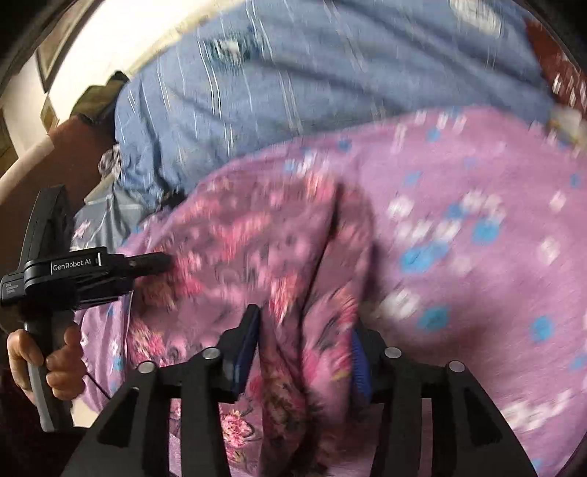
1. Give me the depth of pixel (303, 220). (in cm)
18.0 centimeters
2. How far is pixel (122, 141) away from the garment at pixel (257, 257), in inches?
26.8 inches
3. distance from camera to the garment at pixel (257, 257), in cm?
16.5 centimeters
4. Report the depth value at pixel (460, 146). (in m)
0.243 meters
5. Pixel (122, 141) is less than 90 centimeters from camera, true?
Yes
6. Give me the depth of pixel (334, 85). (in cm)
32.1 centimeters
